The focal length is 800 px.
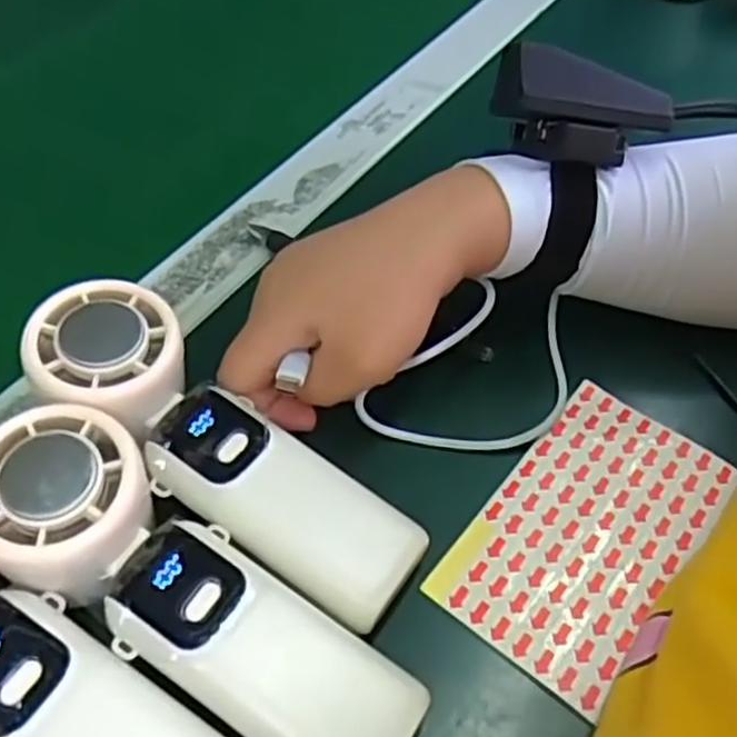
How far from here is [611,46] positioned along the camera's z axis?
0.53 m

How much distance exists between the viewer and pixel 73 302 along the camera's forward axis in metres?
0.31

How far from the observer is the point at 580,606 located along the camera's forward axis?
0.963 feet

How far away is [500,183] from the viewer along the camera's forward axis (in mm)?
309

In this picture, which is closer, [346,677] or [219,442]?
[346,677]

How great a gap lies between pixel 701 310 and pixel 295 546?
205mm

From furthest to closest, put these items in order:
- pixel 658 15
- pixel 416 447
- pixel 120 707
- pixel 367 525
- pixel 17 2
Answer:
pixel 17 2, pixel 658 15, pixel 416 447, pixel 367 525, pixel 120 707

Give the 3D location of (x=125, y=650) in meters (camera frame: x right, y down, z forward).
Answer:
(-0.077, 0.090, 0.265)

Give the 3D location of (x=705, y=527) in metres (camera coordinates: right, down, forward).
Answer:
(0.131, 0.061, 0.310)

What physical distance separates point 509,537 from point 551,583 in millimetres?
22

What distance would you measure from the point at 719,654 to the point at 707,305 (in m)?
0.18

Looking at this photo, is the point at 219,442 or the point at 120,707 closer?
the point at 120,707

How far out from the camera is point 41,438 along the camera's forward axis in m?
0.27

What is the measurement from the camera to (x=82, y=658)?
255mm

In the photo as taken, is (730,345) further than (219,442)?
Yes

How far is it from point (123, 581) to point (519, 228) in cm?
18.7

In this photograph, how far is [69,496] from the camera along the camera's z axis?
0.26m

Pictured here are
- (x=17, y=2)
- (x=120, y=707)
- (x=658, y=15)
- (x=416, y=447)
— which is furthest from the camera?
(x=17, y=2)

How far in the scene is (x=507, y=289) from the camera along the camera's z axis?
1.111 ft

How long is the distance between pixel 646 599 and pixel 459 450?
90 millimetres

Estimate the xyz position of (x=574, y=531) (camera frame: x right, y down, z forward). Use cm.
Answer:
(8.0, 6.3, 31.0)

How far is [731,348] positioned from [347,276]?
189 millimetres

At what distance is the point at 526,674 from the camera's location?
279 mm
